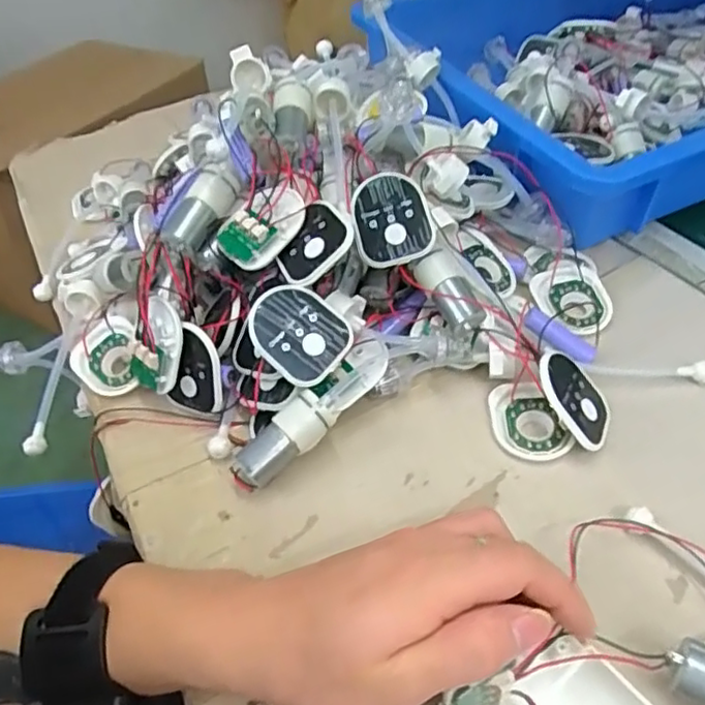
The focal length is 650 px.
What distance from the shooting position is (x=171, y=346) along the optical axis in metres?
0.399

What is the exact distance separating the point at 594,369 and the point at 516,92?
325mm

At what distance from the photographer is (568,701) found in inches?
10.88

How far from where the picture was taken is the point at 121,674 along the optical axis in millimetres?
266

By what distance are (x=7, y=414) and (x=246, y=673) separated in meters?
1.727

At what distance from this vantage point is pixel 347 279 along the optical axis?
41.8 cm

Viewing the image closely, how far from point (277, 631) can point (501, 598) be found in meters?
0.086

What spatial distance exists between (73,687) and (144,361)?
0.190 meters

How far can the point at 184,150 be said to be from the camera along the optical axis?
594 mm

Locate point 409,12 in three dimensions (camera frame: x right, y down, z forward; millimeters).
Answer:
(60, -357, 685)

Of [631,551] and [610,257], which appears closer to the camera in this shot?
[631,551]

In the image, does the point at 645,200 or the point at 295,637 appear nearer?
the point at 295,637

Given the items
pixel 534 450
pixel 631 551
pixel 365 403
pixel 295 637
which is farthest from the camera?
pixel 365 403

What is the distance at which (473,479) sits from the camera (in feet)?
1.214

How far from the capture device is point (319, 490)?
373mm

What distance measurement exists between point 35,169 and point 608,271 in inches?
23.20

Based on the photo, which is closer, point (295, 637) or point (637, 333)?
point (295, 637)

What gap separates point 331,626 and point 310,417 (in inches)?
5.64

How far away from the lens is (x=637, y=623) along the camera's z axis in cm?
30.7

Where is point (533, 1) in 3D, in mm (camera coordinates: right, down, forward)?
(221, -427, 792)

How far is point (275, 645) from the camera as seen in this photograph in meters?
0.245

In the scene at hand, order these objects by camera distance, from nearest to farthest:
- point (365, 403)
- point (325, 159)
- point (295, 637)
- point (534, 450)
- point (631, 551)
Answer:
point (295, 637), point (631, 551), point (534, 450), point (365, 403), point (325, 159)

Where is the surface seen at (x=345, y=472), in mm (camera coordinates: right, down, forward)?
(-4, 70, 379)
